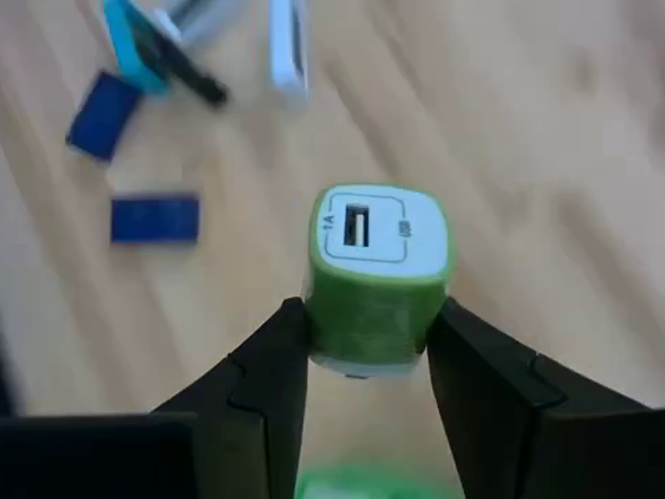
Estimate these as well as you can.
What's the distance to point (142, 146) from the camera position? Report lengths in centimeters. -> 33.1
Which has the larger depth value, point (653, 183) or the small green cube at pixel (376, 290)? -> point (653, 183)
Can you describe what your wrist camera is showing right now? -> My black gripper fingers are holding a green and white USB charger above a light wooden surface. Two dark blue blocks and some blurry teal, black and white items lie toward the upper left. Part of a blurry green object shows at the bottom edge.
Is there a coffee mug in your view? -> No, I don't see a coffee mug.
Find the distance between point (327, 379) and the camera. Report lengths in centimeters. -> 27.8
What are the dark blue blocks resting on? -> A light wooden surface.
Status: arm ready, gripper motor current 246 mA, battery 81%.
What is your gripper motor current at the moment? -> 246 mA.
